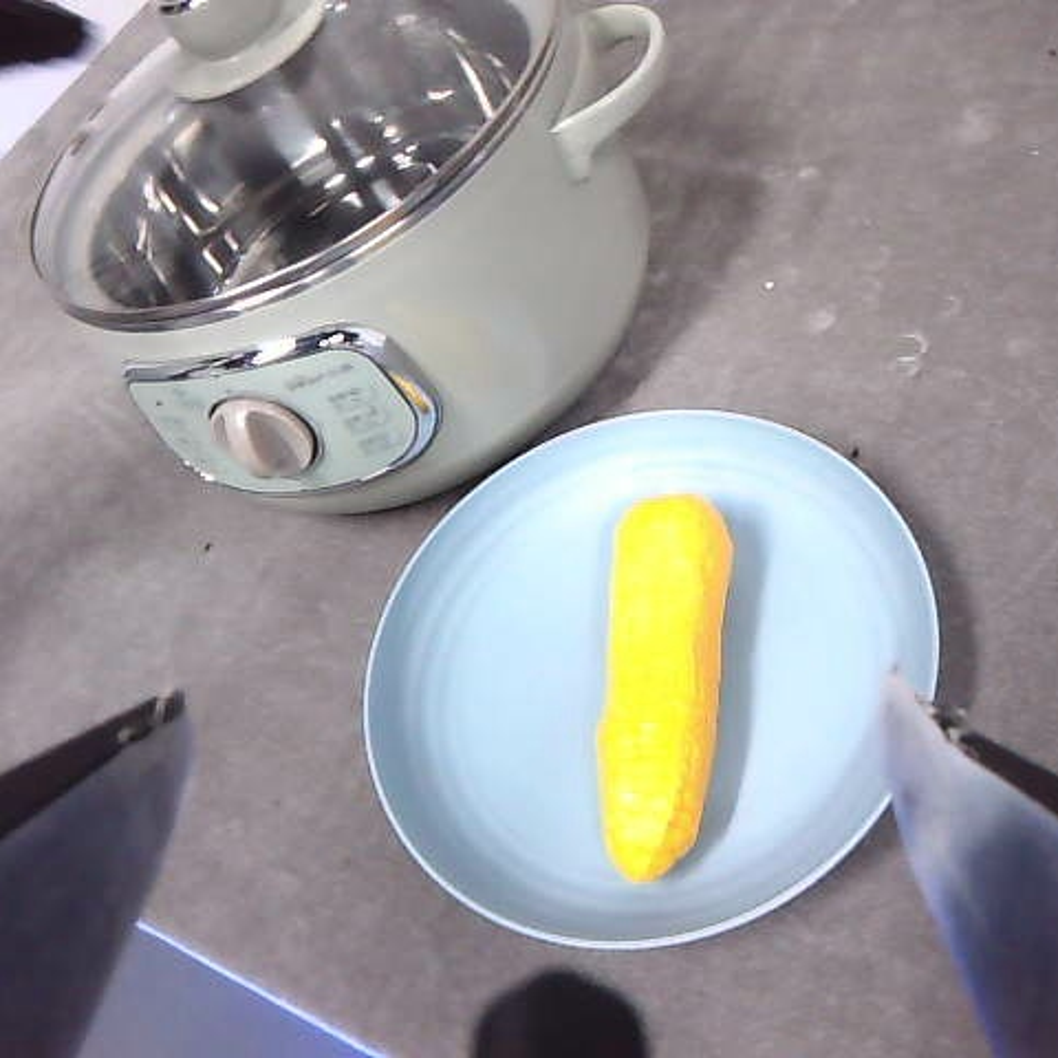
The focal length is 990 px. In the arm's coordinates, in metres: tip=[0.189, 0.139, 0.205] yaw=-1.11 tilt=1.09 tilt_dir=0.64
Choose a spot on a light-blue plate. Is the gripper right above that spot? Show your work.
Light-blue plate: at (486, 682)
Where the gripper would land: (759, 1045)
Offset right in the picture ~ -0.084 m
Offset up in the picture ~ 0.125 m
Picture right, in the arm's axes = (cos(yaw), sin(yaw)) = (cos(-1.11), sin(-1.11)) = (0.445, -0.896)
Picture up, in the arm's axes = (-sin(yaw), cos(yaw)) = (0.896, 0.445)
Move = offset right * picture right + offset up * picture up = -0.084 * (0.445, -0.896) + 0.125 * (0.896, 0.445) = (0.075, 0.131) m
New position = tip + move = (0.189, 0.139) + (0.075, 0.131) = (0.264, 0.270) m
Distance to move = sqrt(0.075**2 + 0.131**2) = 0.151 m
Lined up (within 0.02 m)? 0.151 >= 0.02, so no
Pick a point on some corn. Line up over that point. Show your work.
Corn: at (655, 732)
Where the gripper would land: (759, 1045)
Offset right in the picture ~ -0.015 m
Offset up in the picture ~ 0.080 m
Picture right, in the arm's axes = (cos(yaw), sin(yaw)) = (cos(-1.11), sin(-1.11)) = (0.445, -0.896)
Picture up, in the arm's axes = (-sin(yaw), cos(yaw)) = (0.896, 0.445)
Move = offset right * picture right + offset up * picture up = -0.015 * (0.445, -0.896) + 0.080 * (0.896, 0.445) = (0.065, 0.049) m
New position = tip + move = (0.189, 0.139) + (0.065, 0.049) = (0.254, 0.188) m
Distance to move = sqrt(0.065**2 + 0.049**2) = 0.081 m
Lined up before moving (within 0.02 m)? 0.081 >= 0.02, so no
